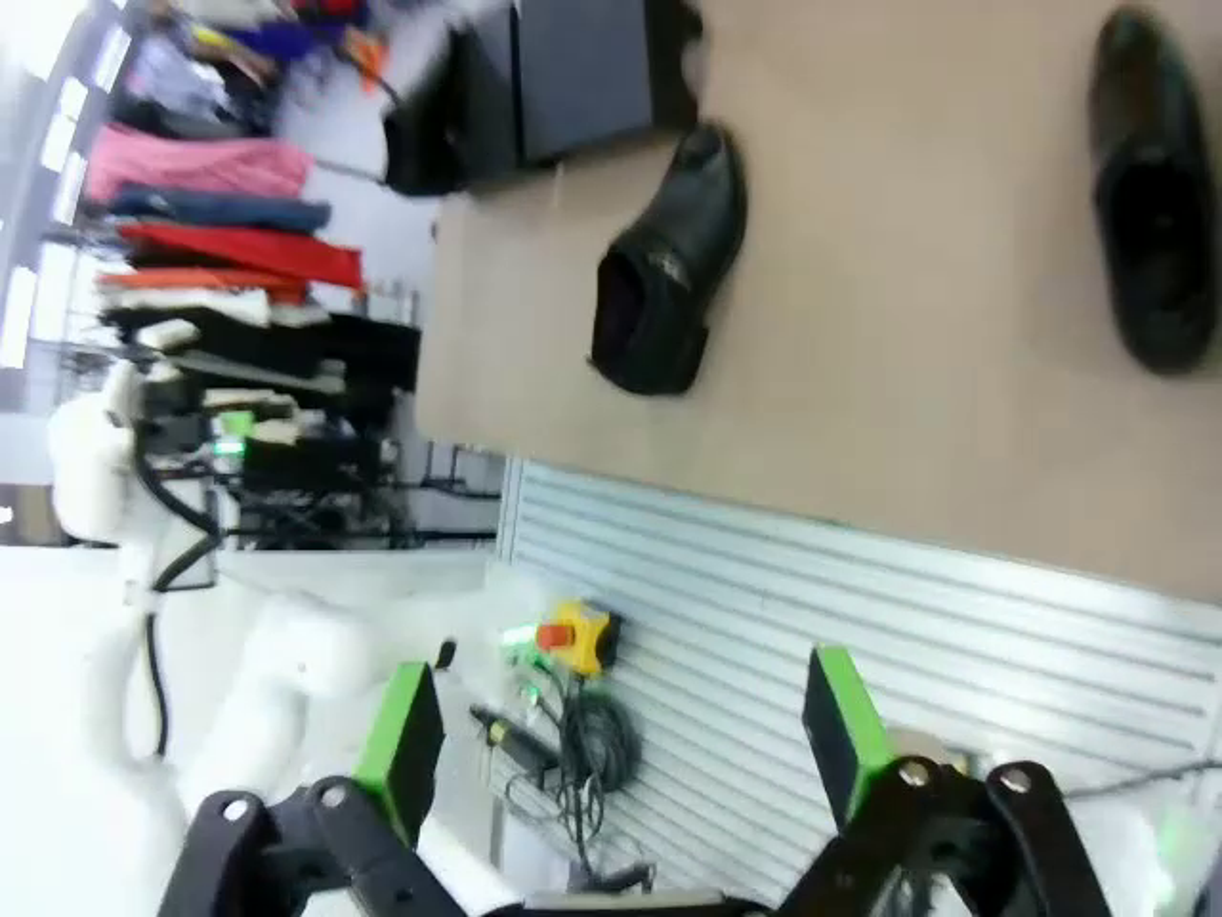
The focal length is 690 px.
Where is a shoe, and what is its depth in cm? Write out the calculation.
Location: (663, 268)
Edge pixels: (615, 239), (725, 276)
Size in pixels = √((725 - 615)² + (276 - 239)²) = 116 px
Real size ≈ 10.5 cm
Distance from the camera = focal length · real size / size in pixels = 690 · 10.5 / 116 = 62.5 cm
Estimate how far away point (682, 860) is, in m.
0.797
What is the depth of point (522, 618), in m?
0.966
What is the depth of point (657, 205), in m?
0.598
